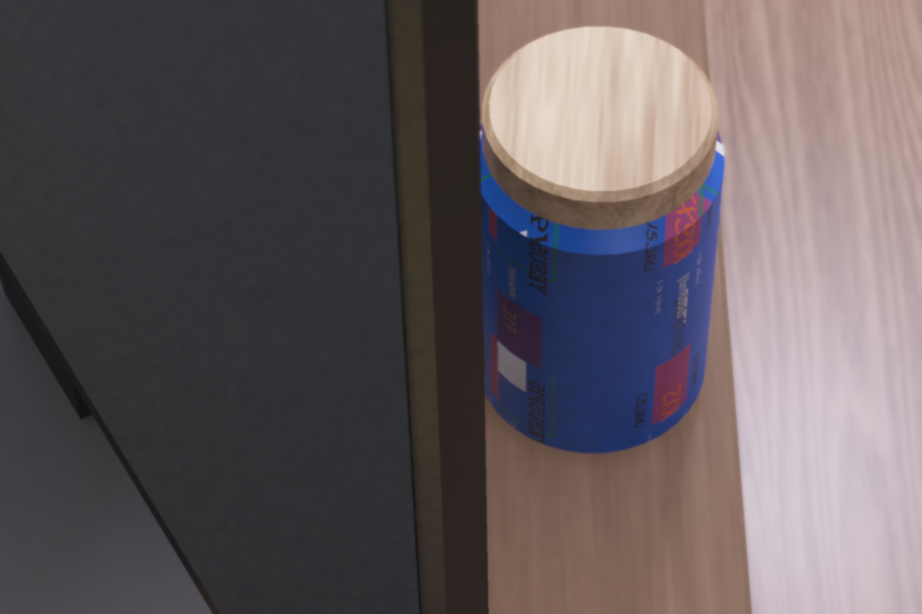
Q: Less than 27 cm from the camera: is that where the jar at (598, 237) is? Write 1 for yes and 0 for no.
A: 0
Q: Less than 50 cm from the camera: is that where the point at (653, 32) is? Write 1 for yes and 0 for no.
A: 0
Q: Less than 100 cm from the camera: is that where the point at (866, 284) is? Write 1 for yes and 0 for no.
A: 0
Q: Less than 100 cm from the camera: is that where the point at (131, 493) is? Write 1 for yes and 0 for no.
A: 1
